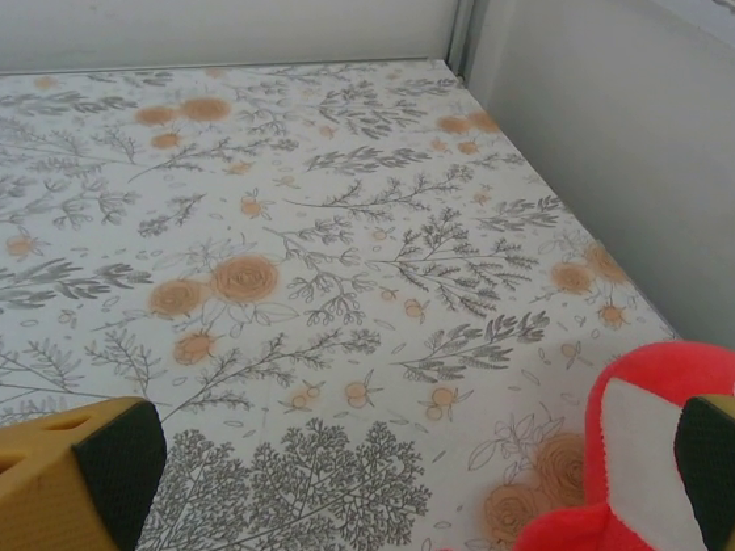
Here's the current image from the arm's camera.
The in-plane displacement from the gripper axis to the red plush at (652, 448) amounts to 91 millimeters to the right and 91 millimeters down.
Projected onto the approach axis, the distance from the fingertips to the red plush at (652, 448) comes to 74 millimeters.
